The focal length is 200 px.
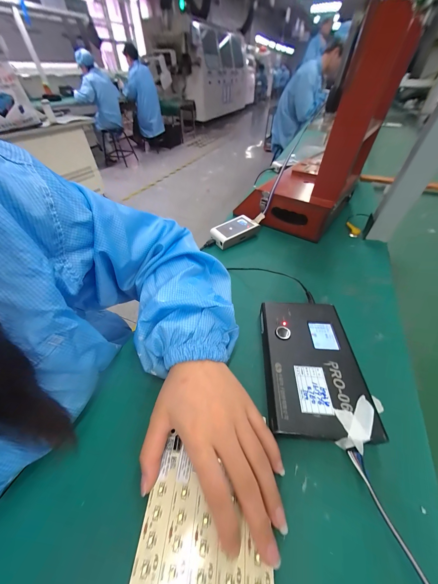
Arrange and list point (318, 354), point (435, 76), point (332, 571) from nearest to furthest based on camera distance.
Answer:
point (332, 571), point (318, 354), point (435, 76)

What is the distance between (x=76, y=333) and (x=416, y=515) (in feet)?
1.058

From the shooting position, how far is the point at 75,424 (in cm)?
20.2

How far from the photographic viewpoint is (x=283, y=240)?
440 millimetres

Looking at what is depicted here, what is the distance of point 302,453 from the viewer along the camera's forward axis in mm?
193

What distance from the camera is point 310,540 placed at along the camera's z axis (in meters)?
0.159

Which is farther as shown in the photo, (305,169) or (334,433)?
(305,169)

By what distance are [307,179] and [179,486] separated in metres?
0.565

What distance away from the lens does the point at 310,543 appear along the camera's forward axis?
0.518 feet

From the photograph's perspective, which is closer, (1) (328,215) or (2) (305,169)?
(1) (328,215)

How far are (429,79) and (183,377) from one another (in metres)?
2.818

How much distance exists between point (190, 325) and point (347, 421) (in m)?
0.173

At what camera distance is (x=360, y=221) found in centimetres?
45.1

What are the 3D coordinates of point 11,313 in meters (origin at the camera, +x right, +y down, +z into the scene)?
(-0.162, 0.017, 0.159)

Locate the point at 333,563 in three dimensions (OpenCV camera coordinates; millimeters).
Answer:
(85, 201, 151)

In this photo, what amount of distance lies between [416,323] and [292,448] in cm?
59.0

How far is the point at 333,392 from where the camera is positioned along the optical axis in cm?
20.7

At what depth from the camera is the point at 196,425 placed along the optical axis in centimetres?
17.2

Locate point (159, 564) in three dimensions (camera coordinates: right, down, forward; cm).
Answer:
(-4.3, 19.8, 14.8)

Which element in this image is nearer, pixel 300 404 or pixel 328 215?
pixel 300 404

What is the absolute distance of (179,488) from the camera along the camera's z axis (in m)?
0.175

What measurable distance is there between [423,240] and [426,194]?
234 millimetres

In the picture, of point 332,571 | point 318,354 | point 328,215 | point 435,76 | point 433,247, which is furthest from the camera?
point 435,76
